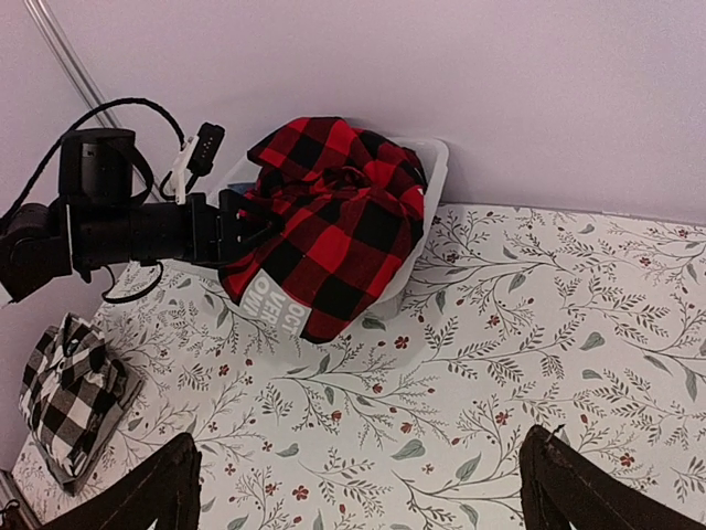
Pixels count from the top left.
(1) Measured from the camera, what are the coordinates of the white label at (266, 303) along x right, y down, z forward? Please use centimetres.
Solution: (-8.6, 3.9, 35.9)
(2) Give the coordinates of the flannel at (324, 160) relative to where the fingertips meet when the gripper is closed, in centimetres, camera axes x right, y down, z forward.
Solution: (-4.0, -18.3, 37.3)
